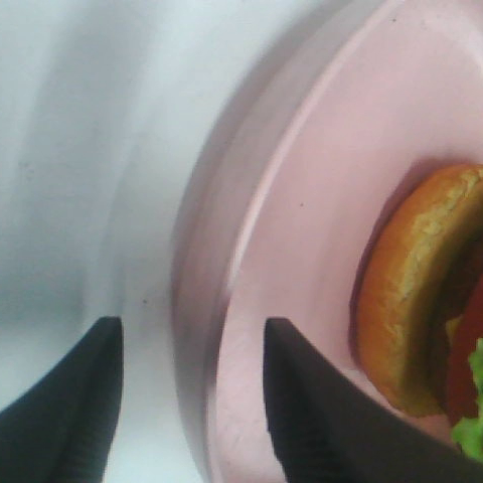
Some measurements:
the pink plate located at (317, 202) horizontal offset from tool tip (centimeters): right 4.3
Image-frame vertical shift to point the jaws at the pink plate located at (317, 202): up
sideways offset of the burger located at (436, 303) from fingertips (centimeters): right 8.7
axial distance tip to the burger located at (436, 303) (centimeters): 5.5
